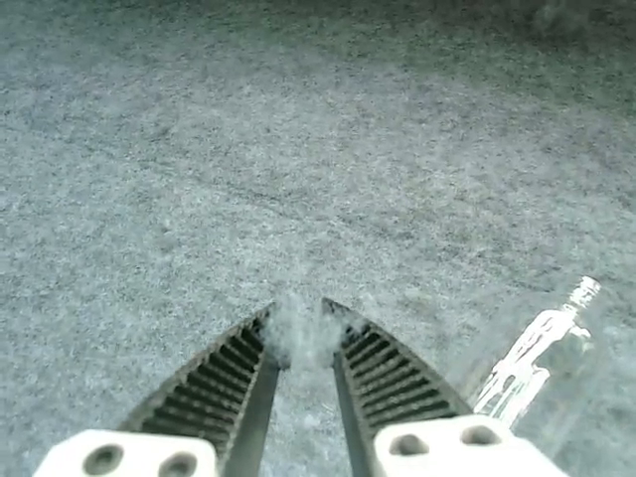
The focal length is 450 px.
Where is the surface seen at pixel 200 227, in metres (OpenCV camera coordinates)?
(-0.063, -0.006, 0.239)

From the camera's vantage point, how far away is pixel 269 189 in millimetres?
251

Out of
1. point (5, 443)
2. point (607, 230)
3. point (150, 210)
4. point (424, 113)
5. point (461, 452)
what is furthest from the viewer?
point (424, 113)

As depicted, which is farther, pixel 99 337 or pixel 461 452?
pixel 99 337

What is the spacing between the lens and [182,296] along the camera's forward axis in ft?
0.71

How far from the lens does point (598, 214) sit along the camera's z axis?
0.738 feet

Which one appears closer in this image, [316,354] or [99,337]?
[316,354]

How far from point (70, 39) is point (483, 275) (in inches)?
13.99

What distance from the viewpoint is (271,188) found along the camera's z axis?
9.88 inches

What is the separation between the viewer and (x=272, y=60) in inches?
12.55

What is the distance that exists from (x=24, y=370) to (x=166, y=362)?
0.07 m

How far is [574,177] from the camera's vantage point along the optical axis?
0.784 feet

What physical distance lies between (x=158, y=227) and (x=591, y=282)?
0.21 metres

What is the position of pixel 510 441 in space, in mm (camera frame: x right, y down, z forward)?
(32, 34, 74)

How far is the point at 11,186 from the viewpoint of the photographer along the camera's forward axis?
0.27 metres

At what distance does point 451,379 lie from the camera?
0.18 meters

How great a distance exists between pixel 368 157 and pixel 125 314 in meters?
0.15

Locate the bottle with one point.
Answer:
(537, 348)
